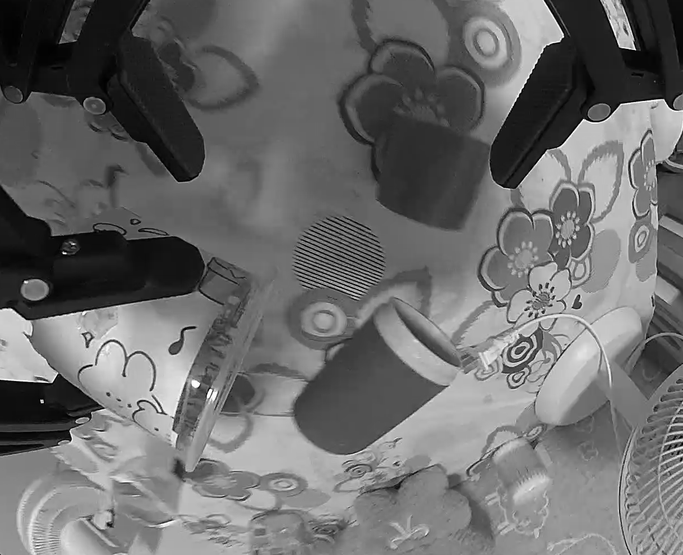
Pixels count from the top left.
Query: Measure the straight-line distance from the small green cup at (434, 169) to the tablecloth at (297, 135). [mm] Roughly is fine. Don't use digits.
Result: seventy-two millimetres
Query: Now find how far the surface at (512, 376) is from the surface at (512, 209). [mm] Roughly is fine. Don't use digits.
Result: one hundred sixty-eight millimetres
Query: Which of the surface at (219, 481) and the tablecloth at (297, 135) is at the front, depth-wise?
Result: the tablecloth at (297, 135)
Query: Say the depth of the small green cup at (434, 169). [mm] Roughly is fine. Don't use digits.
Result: one hundred forty millimetres
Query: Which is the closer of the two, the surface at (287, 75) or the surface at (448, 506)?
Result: the surface at (287, 75)
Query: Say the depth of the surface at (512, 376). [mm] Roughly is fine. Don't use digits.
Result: two hundred eighty-seven millimetres
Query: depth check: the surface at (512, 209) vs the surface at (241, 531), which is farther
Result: the surface at (241, 531)
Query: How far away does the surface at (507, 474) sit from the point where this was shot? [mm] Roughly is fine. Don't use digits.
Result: three hundred twenty-eight millimetres
